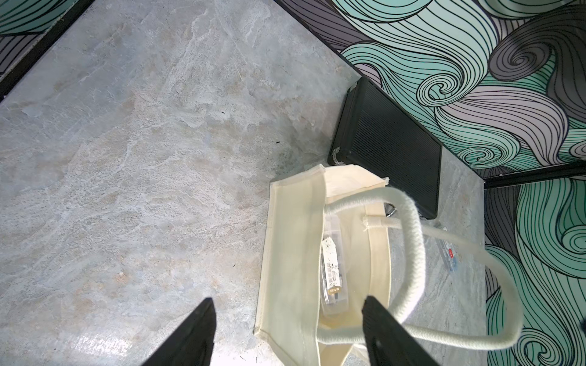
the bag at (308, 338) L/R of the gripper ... right
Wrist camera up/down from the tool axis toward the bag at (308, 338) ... down
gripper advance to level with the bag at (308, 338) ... 0.064 m
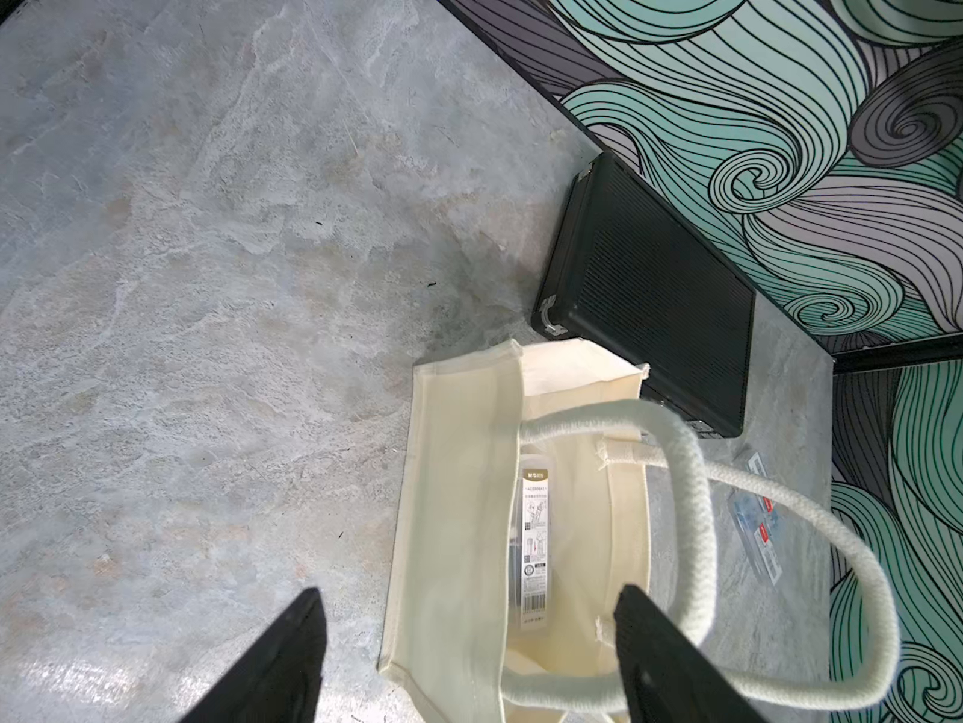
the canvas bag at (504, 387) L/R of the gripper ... right
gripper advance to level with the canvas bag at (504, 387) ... 0.159 m
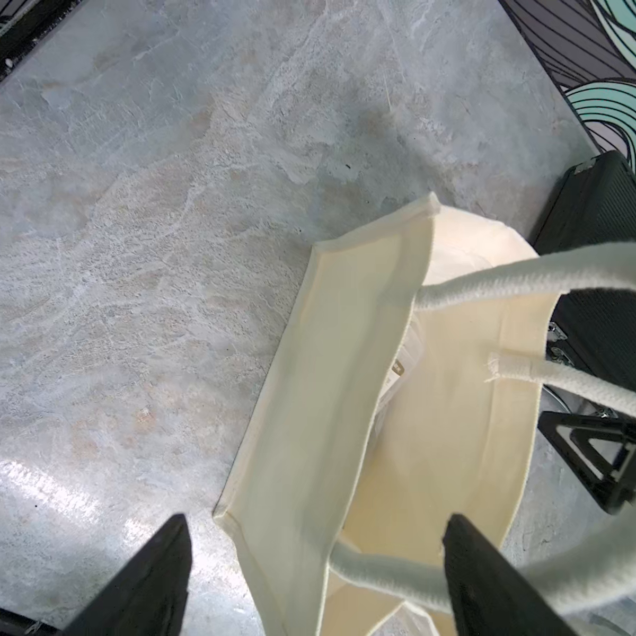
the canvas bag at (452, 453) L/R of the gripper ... right
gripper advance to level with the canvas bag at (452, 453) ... 0.126 m
